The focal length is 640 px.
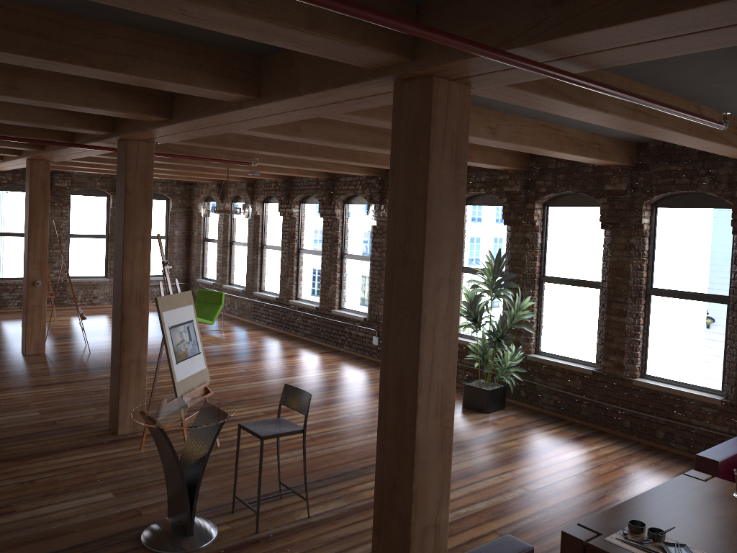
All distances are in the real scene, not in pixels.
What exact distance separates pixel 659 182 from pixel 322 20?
555cm

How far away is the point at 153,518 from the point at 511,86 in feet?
13.4

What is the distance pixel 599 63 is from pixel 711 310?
5075 millimetres

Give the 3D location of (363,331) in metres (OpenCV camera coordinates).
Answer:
(-0.09, 1.48, 11.14)

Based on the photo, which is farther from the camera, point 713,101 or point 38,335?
point 38,335

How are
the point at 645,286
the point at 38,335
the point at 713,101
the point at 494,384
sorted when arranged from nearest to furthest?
the point at 713,101 < the point at 645,286 < the point at 494,384 < the point at 38,335

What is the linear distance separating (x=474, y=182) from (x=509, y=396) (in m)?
3.02

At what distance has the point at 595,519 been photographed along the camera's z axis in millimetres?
3994

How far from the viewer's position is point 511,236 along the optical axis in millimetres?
8682

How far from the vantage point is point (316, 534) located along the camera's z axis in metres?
4.76

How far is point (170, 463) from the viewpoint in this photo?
4533 mm

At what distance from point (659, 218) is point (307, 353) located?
628 cm

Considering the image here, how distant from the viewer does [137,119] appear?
17.7ft

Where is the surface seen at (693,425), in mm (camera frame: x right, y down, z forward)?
(3450, 1899, 6770)

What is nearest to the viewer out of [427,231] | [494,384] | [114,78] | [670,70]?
[427,231]

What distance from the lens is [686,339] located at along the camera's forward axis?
7.02 meters

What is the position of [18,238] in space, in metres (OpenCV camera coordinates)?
(-7.88, -0.19, 14.35)

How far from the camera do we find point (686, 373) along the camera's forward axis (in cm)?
702

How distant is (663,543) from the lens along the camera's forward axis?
3.70 metres

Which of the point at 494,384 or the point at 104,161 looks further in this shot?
the point at 104,161

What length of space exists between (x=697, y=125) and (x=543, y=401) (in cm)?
440

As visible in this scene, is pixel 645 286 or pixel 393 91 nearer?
pixel 393 91

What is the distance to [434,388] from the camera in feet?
10.7
